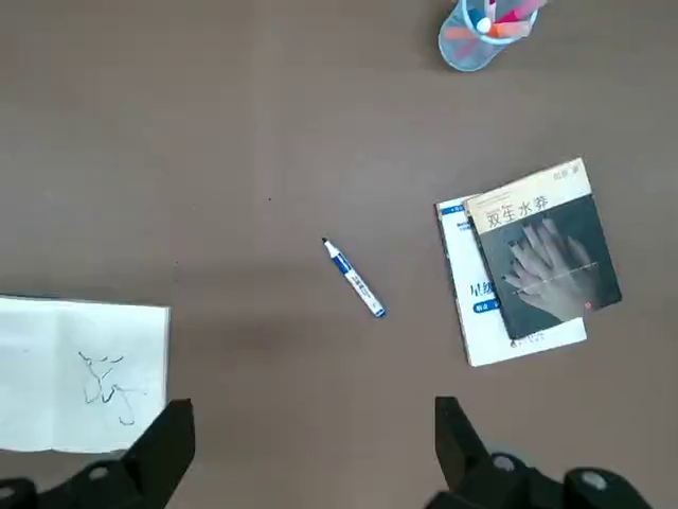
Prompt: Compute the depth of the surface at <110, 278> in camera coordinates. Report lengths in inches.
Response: ~22.1 in.

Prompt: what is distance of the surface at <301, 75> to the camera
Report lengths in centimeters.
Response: ~55.2 cm.

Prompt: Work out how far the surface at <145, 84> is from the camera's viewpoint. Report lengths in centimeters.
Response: ~54.4 cm.

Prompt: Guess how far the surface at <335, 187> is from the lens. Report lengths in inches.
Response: ~22.2 in.

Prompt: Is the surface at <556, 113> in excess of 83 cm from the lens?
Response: No.

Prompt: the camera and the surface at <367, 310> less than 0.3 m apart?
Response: No.

